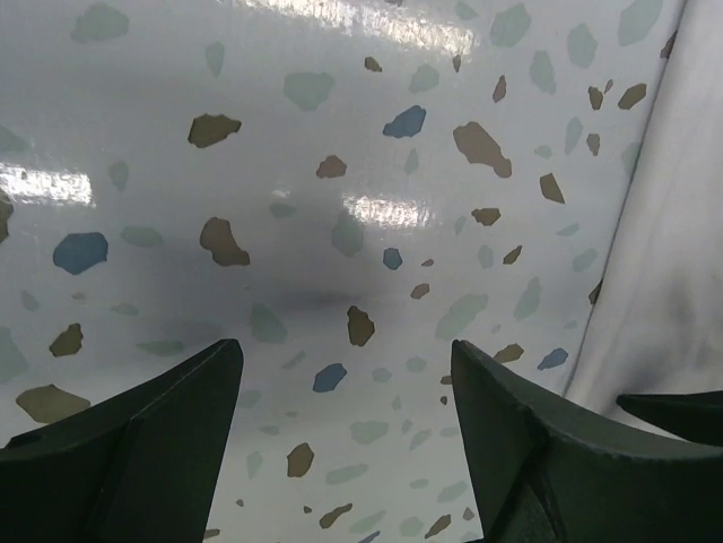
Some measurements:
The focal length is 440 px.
Q: How far is the spot at <341, 39> to the spot at <695, 434> (centimetres)? Round it.
A: roughly 25 cm
Q: Please tell me whether the spot at <95, 277> or the spot at <487, 487> is farther from the camera.
A: the spot at <95, 277>
Q: Does the spot at <129, 158> appear deeper in the image than the spot at <695, 434>?
A: no
Q: The spot at <341, 39> is how far from the camera (centimetres)? Round it.
A: roughly 13 cm
Q: Tell me the distance from the viewpoint to the spot at <420, 462>. (in centimetres) Round it.
A: roughly 23 cm
Q: i need the depth for the spot at <330, 490>
(in centimetres) Round it.
A: roughly 21 cm
